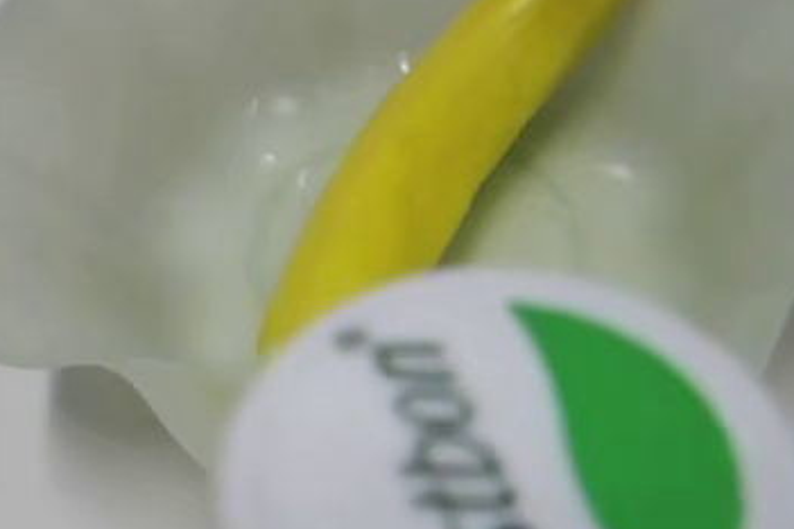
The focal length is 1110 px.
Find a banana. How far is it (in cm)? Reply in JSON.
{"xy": [390, 213], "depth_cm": 25.3}
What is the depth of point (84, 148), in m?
0.279
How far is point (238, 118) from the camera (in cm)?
31.8
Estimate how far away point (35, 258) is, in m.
0.249
